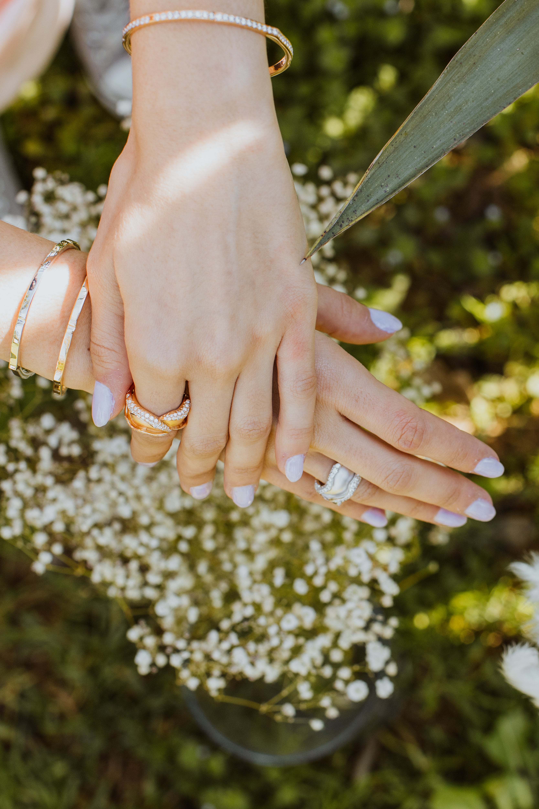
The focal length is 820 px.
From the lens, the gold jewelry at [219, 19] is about 12 inches away.
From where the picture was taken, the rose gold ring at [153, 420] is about 13 inches away.
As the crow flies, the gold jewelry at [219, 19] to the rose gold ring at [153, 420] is 6 inches.
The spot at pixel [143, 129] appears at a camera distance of 12 inches.
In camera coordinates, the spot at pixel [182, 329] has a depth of 12 inches.
